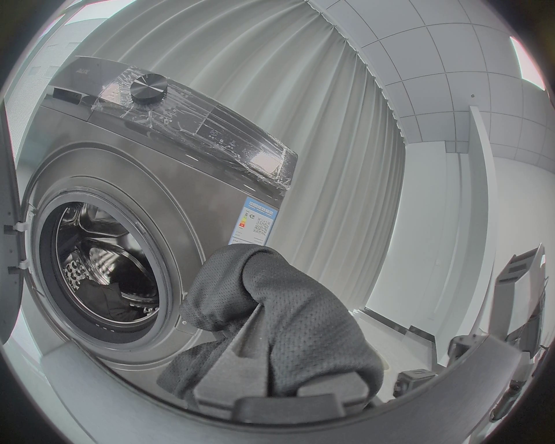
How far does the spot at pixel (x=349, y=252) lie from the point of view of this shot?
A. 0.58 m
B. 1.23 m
B

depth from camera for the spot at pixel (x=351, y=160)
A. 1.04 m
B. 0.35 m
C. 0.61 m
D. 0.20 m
A

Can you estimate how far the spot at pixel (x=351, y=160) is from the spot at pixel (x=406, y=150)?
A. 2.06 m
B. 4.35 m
A

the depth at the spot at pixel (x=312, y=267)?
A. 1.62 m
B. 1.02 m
B

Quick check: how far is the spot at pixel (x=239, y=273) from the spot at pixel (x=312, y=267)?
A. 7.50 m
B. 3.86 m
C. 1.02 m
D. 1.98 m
C

